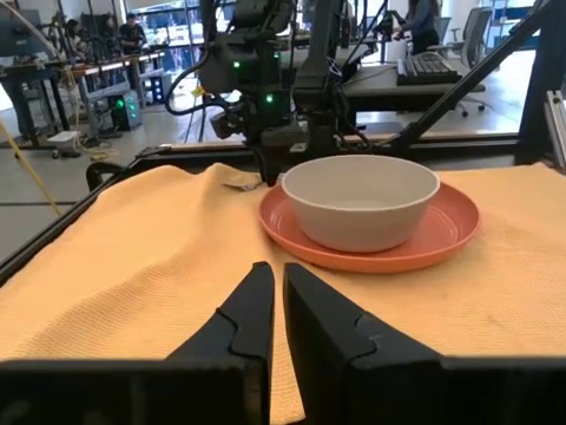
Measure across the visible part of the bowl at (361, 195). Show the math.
Physical size ≈ 13.4 cm
Opposite edges: (291, 203), (428, 203)
Apparent size = 428 - 291 = 137 px
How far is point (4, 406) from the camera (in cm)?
3.6
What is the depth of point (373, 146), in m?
0.725
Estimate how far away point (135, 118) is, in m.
5.043
